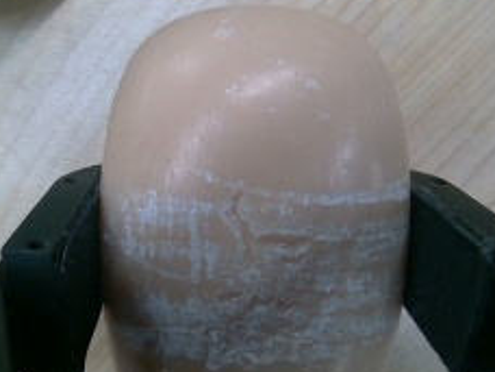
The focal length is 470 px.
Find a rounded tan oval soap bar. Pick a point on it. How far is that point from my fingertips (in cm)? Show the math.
Where the fingertips would meet: at (241, 202), depth ≈ 11.2 cm
Rounded tan oval soap bar: at (255, 194), depth ≈ 6.6 cm
Ahead = object depth - fingertip depth = 6.6 - 11.2 = -4.6 cm
Right of the fingertips ≈ -0.2 cm
Down from the fingertips ≈ -0.2 cm
Straight-line distance = sqrt(ahead^2 + right^2 + down^2) = sqrt((-4.6)^2 + (-0.2)^2 + (-0.2)^2) = 4.6 cm
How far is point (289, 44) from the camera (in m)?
0.07
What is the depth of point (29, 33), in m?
0.13
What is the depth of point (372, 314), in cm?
7.3
